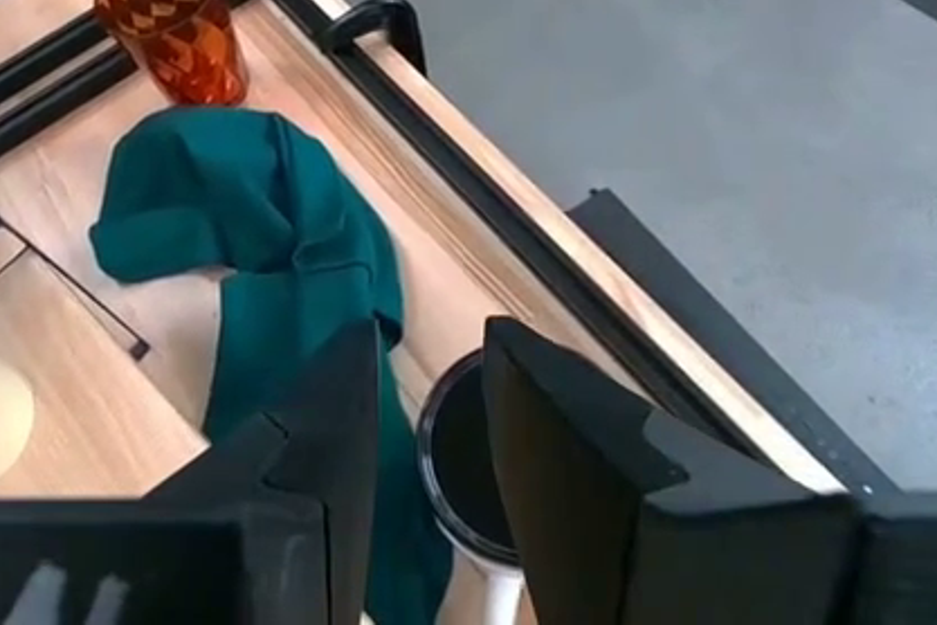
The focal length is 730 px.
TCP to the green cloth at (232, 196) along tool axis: 37.2 cm.
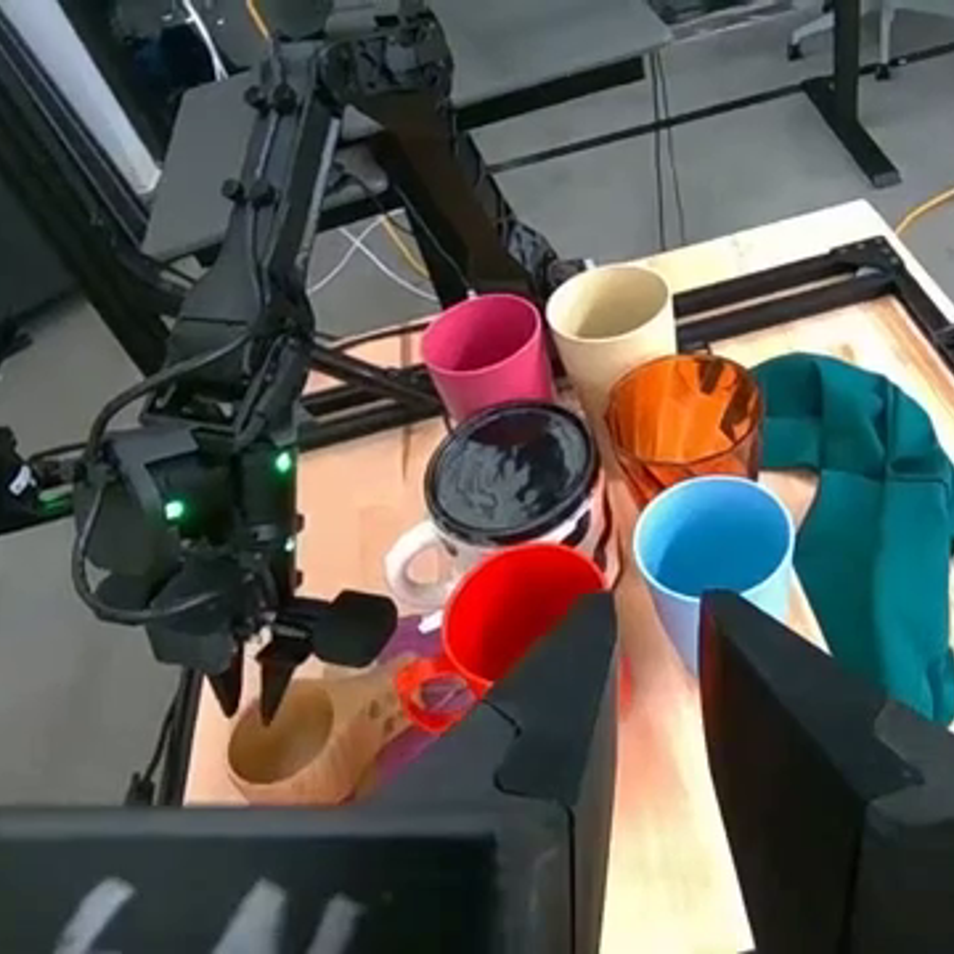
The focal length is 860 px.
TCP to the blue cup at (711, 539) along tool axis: 31.4 cm.
